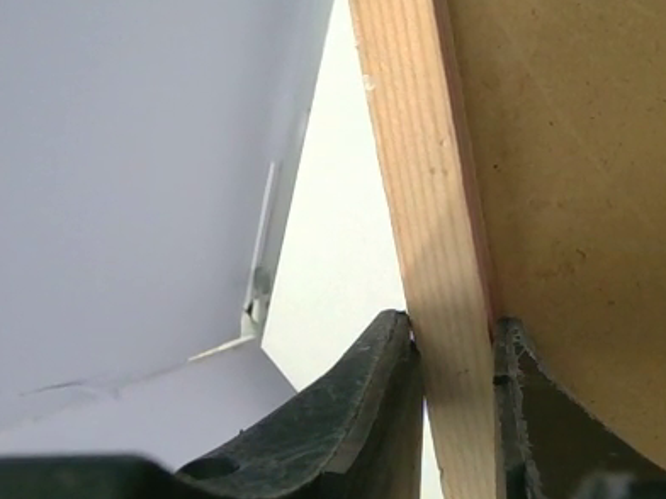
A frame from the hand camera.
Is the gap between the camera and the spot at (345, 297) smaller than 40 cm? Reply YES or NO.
NO
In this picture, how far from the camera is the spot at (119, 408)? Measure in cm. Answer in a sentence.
The spot at (119, 408) lies at roughly 70.1 cm from the camera.
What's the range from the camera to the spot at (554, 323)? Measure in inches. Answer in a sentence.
The distance from the camera to the spot at (554, 323) is 6.7 in.
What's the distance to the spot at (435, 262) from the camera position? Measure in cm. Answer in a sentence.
From the viewpoint of this photo, the spot at (435, 262) is 14.5 cm away.
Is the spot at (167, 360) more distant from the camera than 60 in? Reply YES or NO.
NO
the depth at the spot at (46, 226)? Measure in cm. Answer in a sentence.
Along the camera's viewing axis, the spot at (46, 226) is 55.5 cm out.
